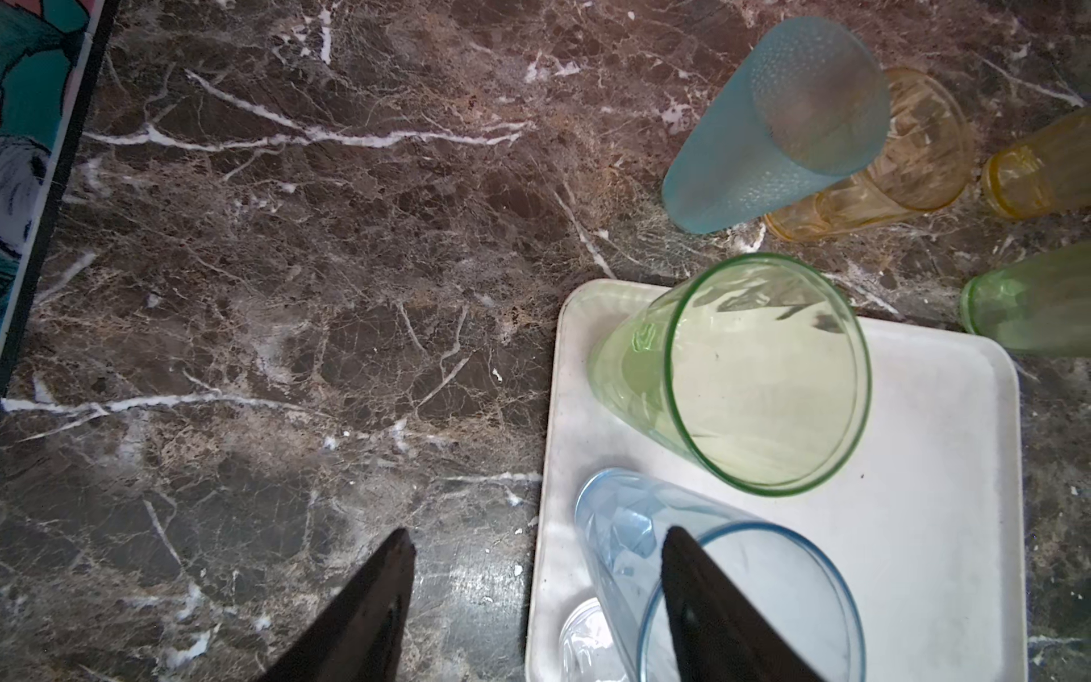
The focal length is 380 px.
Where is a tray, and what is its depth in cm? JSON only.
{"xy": [915, 519], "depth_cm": 29.9}
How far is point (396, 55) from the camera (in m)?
0.282
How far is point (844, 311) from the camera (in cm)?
14.6
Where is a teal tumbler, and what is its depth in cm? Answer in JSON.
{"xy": [782, 133], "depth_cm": 18.5}
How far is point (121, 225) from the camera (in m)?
0.246
